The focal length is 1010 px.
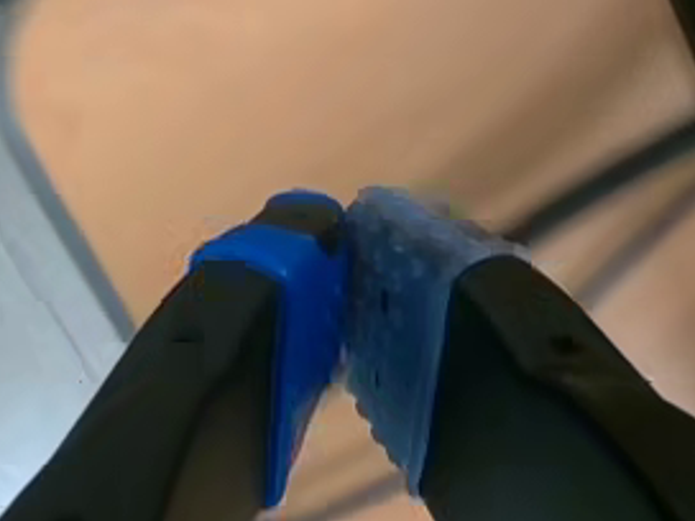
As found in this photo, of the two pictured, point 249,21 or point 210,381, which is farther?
point 249,21

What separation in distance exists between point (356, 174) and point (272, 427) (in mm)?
278

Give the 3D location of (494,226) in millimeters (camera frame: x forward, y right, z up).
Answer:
(403, 57, 14)

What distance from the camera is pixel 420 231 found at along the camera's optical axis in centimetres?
11.6

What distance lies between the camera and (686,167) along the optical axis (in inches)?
16.17

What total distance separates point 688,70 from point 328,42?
5.65 inches

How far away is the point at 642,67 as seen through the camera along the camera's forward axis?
0.399m

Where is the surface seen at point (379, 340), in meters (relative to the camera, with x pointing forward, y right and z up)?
(0.123, 0.004, -0.010)

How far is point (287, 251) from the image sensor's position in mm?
112

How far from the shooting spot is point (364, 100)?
38.0cm

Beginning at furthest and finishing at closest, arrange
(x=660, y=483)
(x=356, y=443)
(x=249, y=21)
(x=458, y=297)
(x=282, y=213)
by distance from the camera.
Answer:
1. (x=356, y=443)
2. (x=249, y=21)
3. (x=282, y=213)
4. (x=458, y=297)
5. (x=660, y=483)

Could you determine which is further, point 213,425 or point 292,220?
point 292,220

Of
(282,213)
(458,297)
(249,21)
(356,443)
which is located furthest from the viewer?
(356,443)

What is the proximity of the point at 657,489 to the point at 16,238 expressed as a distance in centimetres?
109.2

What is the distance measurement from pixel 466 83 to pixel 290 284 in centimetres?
29.0

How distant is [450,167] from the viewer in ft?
1.291

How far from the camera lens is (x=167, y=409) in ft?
0.271

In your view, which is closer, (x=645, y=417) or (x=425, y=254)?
(x=645, y=417)

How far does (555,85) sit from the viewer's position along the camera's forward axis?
15.50 inches

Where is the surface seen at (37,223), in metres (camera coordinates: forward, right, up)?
(1.093, -0.346, 0.041)

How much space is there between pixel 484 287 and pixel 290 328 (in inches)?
0.89

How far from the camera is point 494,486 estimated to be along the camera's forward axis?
0.100 m
